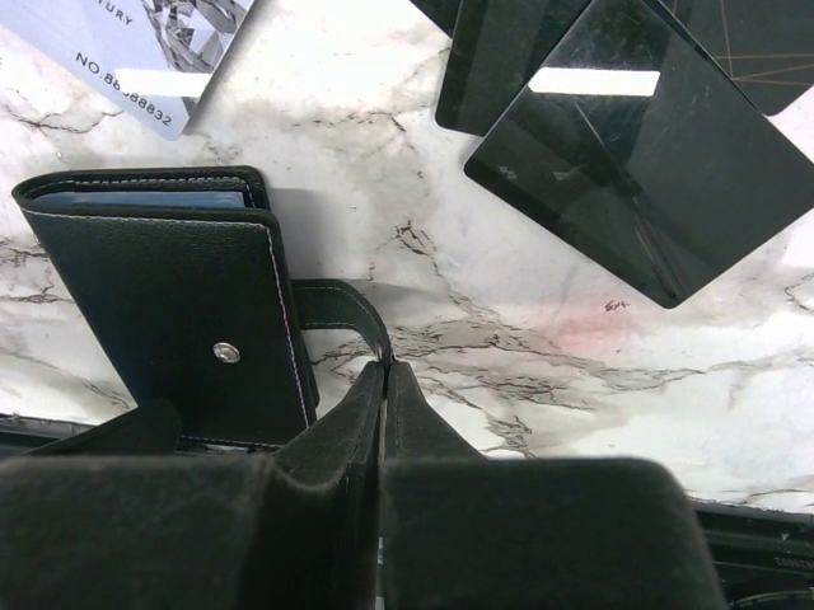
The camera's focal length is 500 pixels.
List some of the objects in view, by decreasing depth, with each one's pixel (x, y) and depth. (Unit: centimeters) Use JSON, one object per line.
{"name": "black card", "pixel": [628, 144], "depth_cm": 12.7}
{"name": "silver card", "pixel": [157, 60], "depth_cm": 12.1}
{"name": "black card", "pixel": [497, 45], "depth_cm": 11.5}
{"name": "black card", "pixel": [766, 47], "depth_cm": 11.1}

